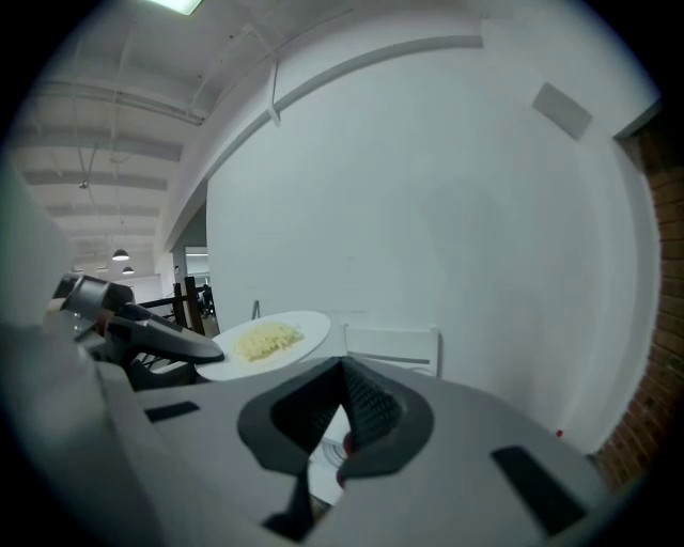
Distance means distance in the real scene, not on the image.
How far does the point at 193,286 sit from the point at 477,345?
3007 mm

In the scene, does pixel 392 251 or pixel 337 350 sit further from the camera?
pixel 337 350

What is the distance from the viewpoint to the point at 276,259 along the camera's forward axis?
2.496 ft

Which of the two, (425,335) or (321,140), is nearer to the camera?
(425,335)

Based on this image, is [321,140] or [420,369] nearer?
[420,369]

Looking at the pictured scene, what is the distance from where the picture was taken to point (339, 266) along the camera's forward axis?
60.7 cm

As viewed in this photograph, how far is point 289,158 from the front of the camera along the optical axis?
26.49 inches

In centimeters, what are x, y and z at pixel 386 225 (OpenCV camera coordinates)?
(14.3, -16.3, 51.2)

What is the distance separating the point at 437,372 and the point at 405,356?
5.46 inches

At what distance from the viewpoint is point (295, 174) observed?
661 mm

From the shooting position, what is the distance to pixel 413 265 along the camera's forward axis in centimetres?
48.7

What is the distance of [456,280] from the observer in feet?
1.41

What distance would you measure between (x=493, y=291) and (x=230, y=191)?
1.52 meters

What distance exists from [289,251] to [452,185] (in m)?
0.68

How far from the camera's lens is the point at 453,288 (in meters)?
0.43

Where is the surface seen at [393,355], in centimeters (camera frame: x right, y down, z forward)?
(17.5, 27.6, 51.0)

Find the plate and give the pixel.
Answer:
[267, 343]

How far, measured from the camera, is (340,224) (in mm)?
587
